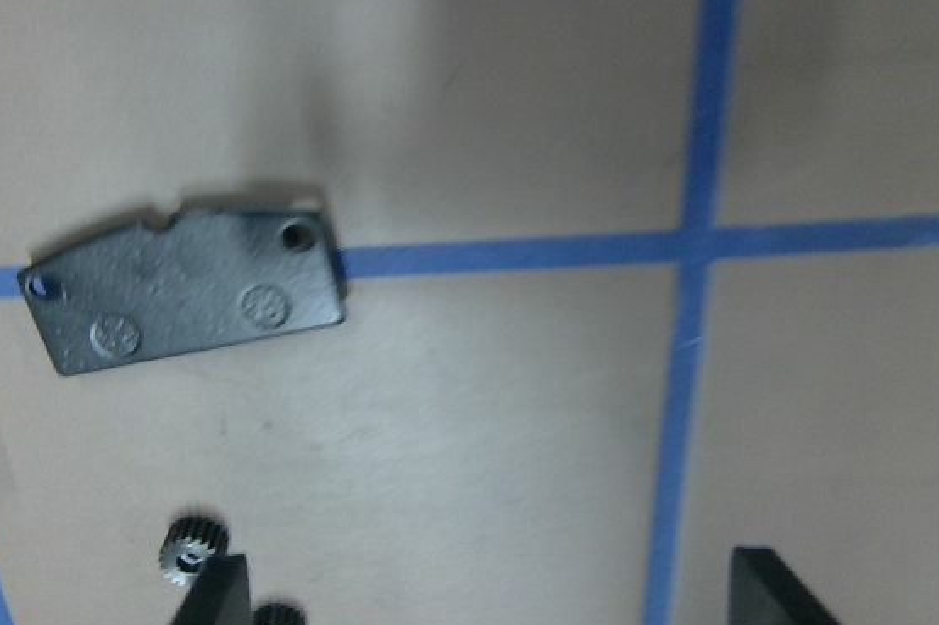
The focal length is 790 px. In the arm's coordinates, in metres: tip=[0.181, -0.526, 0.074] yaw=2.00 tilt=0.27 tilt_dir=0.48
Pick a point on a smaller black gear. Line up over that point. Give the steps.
Smaller black gear: at (199, 537)
Spot straight below the gripper: (460, 364)
Error right in the image ≈ -0.086 m
Error up in the image ≈ -0.058 m
Image right, in the arm's axes = (cos(yaw), sin(yaw)) = (cos(2.00), sin(2.00)) = (-0.416, 0.909)
Image up, in the arm's axes = (-sin(yaw), cos(yaw)) = (-0.909, -0.416)
Move = error right × image right + error up × image up = -0.086 × (-0.416, 0.909) + (-0.058) × (-0.909, -0.416) = (0.088, -0.054) m
Target = tip + move = (0.181, -0.526) + (0.088, -0.054) = (0.269, -0.580) m
Distance to move = √(0.088² + (-0.054)²) = 0.103 m
Lined up before the move (within 0.02 m)? 0.103 ≥ 0.02, so no
